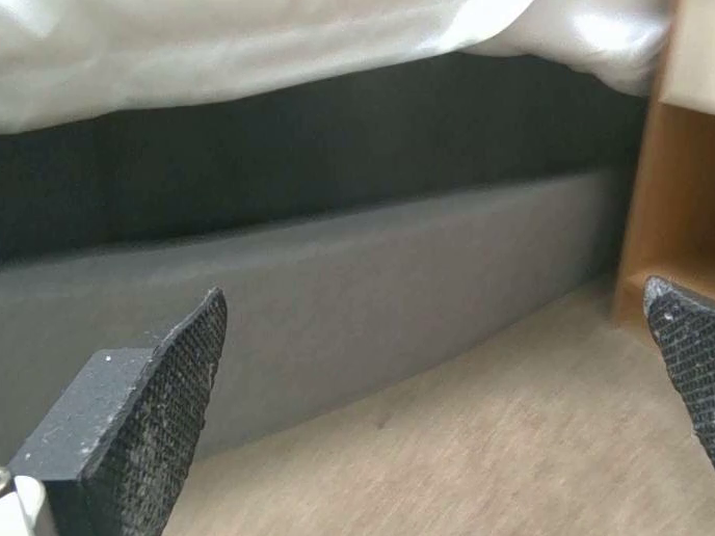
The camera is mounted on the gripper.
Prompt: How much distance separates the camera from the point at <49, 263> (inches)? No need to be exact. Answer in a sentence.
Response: In this image, the depth of the point at <49, 263> is roughly 21 inches.

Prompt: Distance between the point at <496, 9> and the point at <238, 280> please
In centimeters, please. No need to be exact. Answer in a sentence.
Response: The straight-line distance between the point at <496, 9> and the point at <238, 280> is 36 centimeters.

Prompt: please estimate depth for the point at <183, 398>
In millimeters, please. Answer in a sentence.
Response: Looking through the camera, the point at <183, 398> is about 102 millimeters away.

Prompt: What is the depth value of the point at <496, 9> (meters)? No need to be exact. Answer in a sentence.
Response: From the viewpoint of this photo, the point at <496, 9> is 0.55 meters away.

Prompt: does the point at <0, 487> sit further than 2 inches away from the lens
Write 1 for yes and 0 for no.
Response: 1

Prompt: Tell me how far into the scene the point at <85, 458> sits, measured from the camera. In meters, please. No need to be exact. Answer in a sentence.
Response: In camera coordinates, the point at <85, 458> has a depth of 0.08 meters.

